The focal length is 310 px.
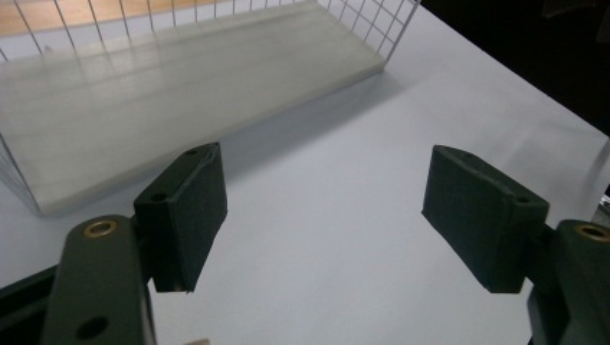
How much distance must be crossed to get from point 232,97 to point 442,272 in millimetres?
248

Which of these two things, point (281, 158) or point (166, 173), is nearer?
point (166, 173)

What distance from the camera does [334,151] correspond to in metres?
0.31

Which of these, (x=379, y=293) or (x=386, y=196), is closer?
(x=379, y=293)

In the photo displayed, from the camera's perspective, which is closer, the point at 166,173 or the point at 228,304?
the point at 166,173

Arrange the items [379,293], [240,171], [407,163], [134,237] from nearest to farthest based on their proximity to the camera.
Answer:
[134,237], [379,293], [240,171], [407,163]

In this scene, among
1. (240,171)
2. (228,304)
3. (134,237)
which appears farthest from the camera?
(240,171)

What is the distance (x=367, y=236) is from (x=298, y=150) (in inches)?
4.09

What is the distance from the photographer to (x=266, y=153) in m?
0.29

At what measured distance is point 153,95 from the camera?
0.917 feet

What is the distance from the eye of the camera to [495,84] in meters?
0.47

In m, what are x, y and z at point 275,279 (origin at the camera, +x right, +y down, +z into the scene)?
(-0.021, 0.079, 0.228)

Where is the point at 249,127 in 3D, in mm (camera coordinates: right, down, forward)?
(-53, -44, 307)

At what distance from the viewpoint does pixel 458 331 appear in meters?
0.24

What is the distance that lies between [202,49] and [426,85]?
0.29 meters

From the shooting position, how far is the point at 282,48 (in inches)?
14.44

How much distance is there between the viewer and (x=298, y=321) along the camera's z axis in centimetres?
21.5

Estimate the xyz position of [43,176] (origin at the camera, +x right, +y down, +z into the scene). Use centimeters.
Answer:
(-18.2, 0.3, 21.7)

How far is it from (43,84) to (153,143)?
109mm

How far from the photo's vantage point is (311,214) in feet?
0.87

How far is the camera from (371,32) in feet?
1.54

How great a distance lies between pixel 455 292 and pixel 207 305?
0.20 meters

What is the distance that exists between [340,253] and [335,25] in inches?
12.66
